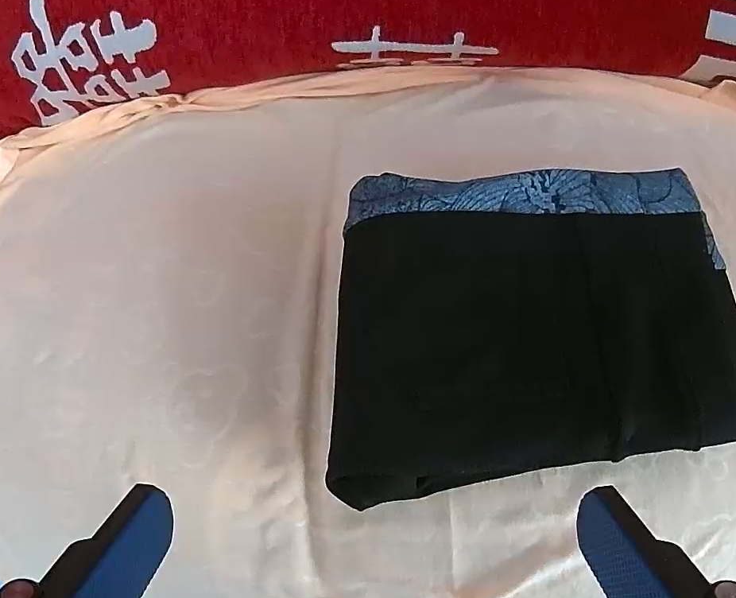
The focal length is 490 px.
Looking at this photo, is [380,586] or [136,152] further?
[136,152]

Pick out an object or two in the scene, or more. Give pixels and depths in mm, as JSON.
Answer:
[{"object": "cream cloth", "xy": [131, 321], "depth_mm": 395}]

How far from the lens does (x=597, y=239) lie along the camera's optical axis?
0.978 ft

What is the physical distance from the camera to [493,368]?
27.9 centimetres

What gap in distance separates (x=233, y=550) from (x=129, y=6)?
1.622 feet

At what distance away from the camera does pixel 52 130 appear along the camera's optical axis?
0.484 m

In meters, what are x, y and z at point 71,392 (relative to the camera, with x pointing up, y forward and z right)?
(-0.077, 0.373, -0.264)

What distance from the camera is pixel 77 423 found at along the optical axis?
0.362 metres

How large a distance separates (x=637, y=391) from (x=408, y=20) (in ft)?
1.169

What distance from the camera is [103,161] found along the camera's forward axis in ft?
1.548

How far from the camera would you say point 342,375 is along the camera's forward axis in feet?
0.963

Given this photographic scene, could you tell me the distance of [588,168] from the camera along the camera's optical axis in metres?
0.405

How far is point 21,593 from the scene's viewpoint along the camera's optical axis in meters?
0.060

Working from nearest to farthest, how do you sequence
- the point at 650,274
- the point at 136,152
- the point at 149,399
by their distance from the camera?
1. the point at 650,274
2. the point at 149,399
3. the point at 136,152

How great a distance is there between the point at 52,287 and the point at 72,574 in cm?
43.5

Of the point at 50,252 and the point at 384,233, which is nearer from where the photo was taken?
the point at 384,233

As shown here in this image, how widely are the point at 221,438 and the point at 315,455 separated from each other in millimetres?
75

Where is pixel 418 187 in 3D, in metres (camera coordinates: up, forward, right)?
(0.076, 0.329, 0.034)
